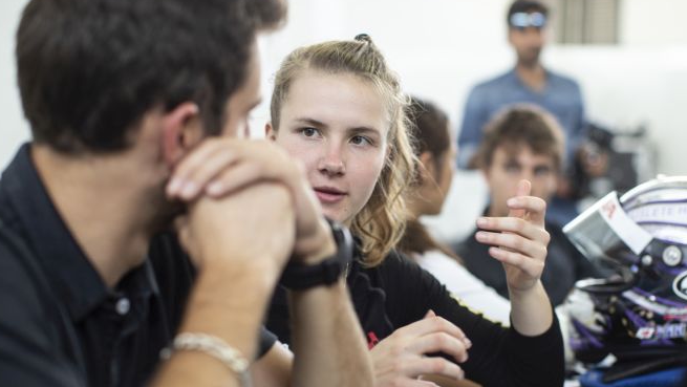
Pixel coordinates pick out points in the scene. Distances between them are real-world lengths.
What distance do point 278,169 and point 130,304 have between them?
0.81 feet

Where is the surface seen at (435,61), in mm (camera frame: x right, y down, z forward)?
(726, -1039, 7428)

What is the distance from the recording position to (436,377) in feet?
6.06

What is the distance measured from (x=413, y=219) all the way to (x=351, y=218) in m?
0.53

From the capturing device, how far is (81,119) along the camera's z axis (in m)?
0.97

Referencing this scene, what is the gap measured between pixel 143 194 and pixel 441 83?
661 centimetres

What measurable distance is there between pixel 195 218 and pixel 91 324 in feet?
0.60

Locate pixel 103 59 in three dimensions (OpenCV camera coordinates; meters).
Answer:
(-0.24, -0.13, 0.95)

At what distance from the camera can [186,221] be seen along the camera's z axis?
102cm

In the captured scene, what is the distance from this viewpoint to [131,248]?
1050 millimetres

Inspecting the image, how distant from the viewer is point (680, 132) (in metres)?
7.79

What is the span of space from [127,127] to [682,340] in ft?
3.98

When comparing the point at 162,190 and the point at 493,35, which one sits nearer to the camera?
the point at 162,190

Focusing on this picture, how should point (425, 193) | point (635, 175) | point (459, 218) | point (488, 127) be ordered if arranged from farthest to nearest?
point (635, 175), point (459, 218), point (488, 127), point (425, 193)

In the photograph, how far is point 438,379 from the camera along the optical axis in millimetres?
1893

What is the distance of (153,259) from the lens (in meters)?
1.22

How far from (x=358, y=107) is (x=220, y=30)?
0.69m

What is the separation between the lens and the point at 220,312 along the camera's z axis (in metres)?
0.91

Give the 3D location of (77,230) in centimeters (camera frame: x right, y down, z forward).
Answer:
(-28, 4, 101)

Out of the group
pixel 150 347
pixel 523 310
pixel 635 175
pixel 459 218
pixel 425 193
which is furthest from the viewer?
pixel 635 175

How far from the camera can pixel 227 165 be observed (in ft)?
3.16

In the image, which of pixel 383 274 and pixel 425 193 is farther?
pixel 425 193

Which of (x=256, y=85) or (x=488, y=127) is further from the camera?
(x=488, y=127)
